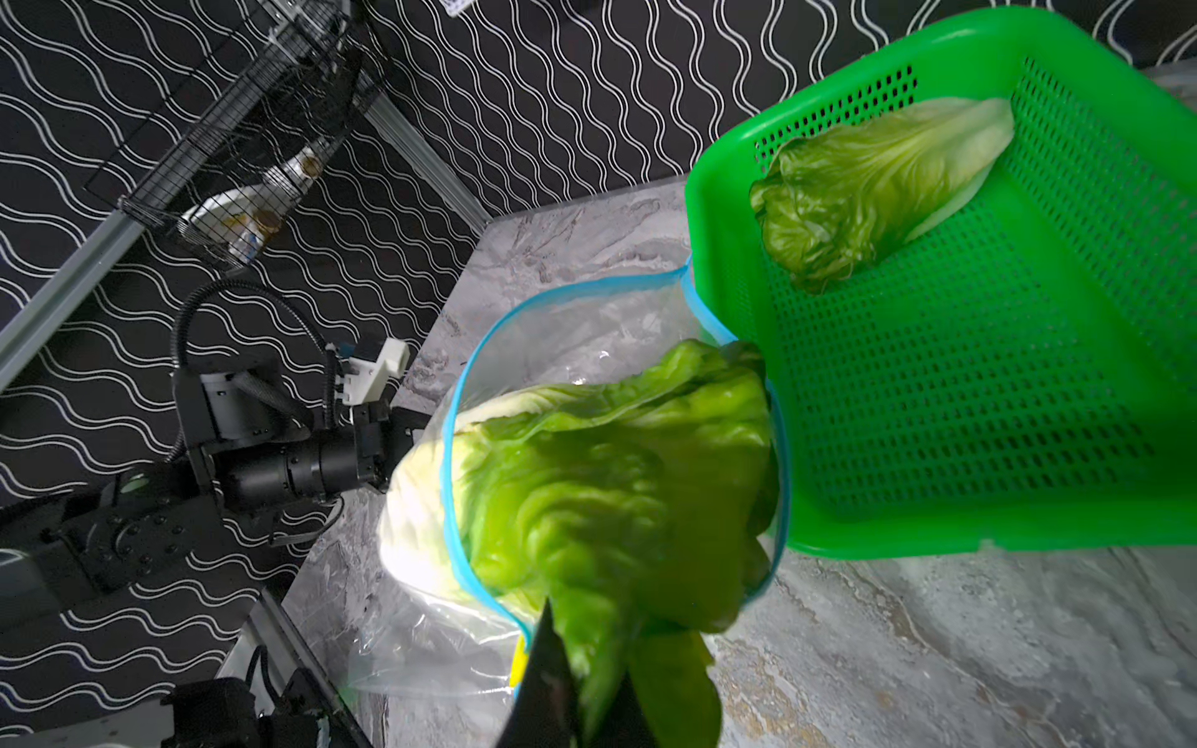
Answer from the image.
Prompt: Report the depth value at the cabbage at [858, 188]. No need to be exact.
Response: 32 cm

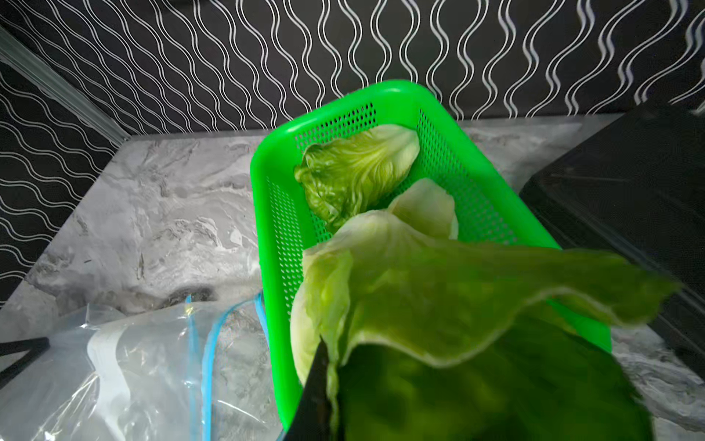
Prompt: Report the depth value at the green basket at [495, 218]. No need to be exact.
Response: 25 cm

